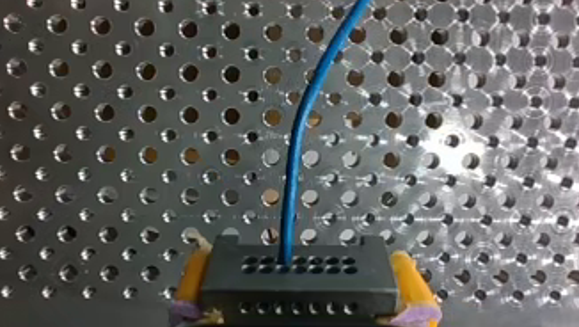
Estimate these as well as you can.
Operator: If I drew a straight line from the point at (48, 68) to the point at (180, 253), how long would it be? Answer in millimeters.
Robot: Roughly 108 mm in a straight line.
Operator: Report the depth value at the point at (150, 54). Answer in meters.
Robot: Depth: 0.26 m.
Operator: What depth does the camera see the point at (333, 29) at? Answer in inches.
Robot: Looks like 10 in.
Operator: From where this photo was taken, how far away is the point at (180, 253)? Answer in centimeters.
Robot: Somewhere near 27 cm.
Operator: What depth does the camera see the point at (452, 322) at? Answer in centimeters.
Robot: 28 cm or so.
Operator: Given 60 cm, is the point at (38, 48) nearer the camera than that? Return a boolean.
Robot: true
